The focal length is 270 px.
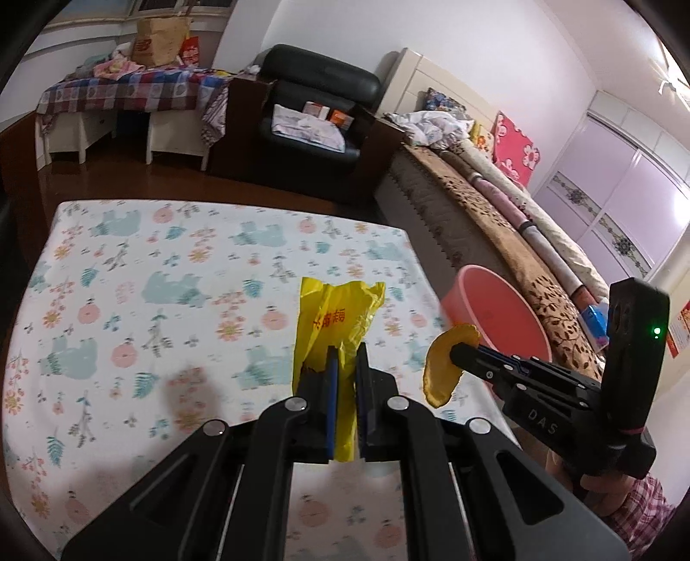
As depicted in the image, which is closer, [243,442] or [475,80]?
[243,442]

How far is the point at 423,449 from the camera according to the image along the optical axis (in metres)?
0.054

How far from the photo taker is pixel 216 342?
19.5cm

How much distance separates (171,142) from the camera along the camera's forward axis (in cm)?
102.3

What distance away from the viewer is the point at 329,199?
1.404m

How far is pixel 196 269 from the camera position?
232 mm

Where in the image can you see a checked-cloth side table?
[130, 91]

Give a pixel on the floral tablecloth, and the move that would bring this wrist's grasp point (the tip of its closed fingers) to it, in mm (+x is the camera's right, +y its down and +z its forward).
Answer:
[151, 294], offset (-174, -26, 61)

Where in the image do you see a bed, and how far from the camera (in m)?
(496, 216), 0.889 m

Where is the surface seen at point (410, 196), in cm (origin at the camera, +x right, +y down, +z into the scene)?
(30.3, -41.0, 116.4)

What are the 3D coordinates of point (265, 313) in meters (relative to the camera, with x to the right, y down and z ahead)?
(-0.074, 0.026, 0.235)

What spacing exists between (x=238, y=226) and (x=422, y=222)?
3.050 ft

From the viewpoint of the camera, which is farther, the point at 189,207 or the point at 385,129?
the point at 385,129

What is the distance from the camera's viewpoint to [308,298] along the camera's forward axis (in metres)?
0.132

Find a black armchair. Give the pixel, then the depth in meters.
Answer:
(315,112), 1.292 meters

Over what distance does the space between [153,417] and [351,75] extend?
6.209 feet

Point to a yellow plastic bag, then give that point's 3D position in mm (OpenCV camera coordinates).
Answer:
(332, 319), at (-6, 16, 123)

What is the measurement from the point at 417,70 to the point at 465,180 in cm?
101.8

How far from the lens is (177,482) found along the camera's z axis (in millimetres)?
44

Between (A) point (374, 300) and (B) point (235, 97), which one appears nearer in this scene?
(A) point (374, 300)

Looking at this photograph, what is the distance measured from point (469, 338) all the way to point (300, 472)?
6.15 inches

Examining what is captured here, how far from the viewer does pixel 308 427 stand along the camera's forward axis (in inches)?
2.82
